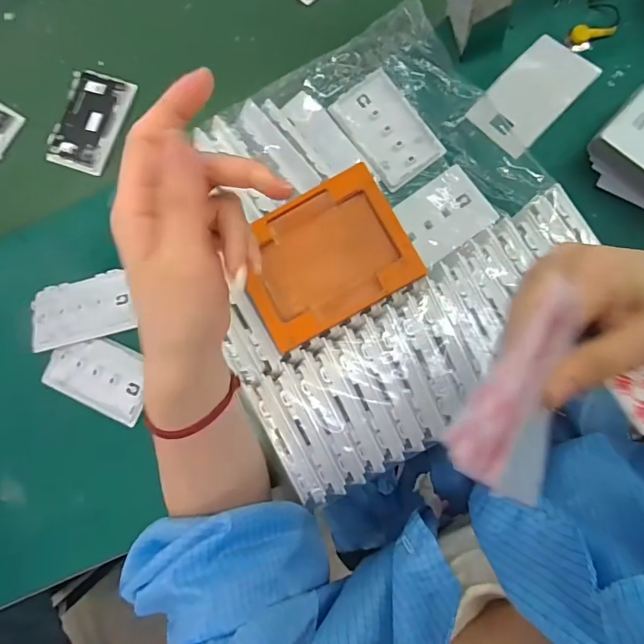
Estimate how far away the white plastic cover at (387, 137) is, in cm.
43.4
